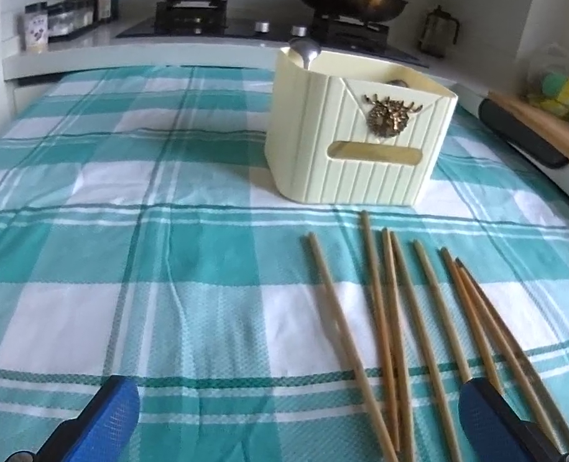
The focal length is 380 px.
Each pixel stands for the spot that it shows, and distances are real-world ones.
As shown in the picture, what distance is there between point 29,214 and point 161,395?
0.736 ft

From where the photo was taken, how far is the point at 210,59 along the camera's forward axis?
27.80 inches

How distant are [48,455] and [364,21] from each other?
108.6 cm

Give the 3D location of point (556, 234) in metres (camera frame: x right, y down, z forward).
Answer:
(0.342, -0.004, 0.398)

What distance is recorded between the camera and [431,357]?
227 mm

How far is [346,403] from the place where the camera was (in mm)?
196

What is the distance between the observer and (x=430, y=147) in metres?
0.34

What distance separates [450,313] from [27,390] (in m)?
0.29

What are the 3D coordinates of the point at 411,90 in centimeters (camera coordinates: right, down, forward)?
(10.7, -12.3, 30.2)

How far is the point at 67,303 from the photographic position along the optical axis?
22.5 centimetres

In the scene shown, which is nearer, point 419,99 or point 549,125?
point 419,99

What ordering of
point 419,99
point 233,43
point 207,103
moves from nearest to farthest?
point 419,99 < point 207,103 < point 233,43

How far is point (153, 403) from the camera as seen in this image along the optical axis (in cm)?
18.1

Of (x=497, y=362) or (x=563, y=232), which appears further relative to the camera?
(x=563, y=232)

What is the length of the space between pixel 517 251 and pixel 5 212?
0.51 metres

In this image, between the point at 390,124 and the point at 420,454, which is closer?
the point at 420,454

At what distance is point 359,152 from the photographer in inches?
13.26

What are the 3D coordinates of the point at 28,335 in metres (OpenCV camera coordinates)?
(-0.164, 0.062, 0.198)

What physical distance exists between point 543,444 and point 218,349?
7.26 inches

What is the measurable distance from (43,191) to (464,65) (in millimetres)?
1214

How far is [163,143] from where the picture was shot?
423mm

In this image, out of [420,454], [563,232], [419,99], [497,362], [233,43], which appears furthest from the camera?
[233,43]

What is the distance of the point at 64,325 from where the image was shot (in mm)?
210
